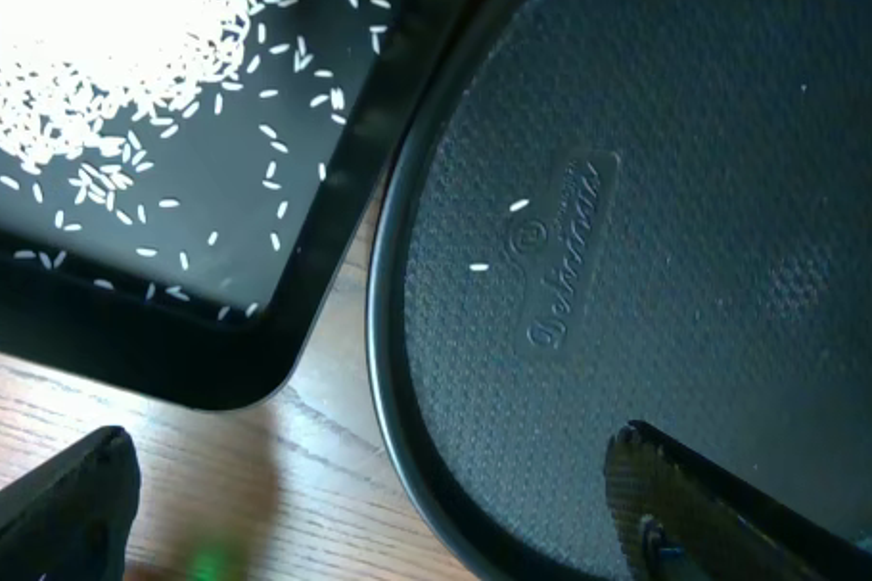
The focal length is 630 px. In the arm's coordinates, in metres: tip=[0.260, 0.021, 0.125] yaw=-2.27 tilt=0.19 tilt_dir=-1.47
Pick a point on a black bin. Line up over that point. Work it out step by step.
Black bin: pixel (313, 275)
Going straight down, the gripper lands at: (324, 219)
Offset right in the picture ≈ -0.005 m
Offset up in the picture ≈ -0.017 m
Picture right, in the arm's axes = (cos(yaw), sin(yaw)) = (cos(-2.27), sin(-2.27)) = (-0.644, -0.765)
Picture up, in the arm's axes = (-sin(yaw), cos(yaw)) = (0.765, -0.644)
Move = offset right × picture right + offset up × picture up = -0.005 × (-0.644, -0.765) + (-0.017) × (0.765, -0.644) = (-0.010, 0.015) m
New position = tip + move = (0.260, 0.021) + (-0.010, 0.015) = (0.250, 0.036) m
Length of the move = √((-0.010)² + 0.015²) = 0.018 m
Lined up before moving (within 0.02 m)? 0.018 < 0.02, so yes
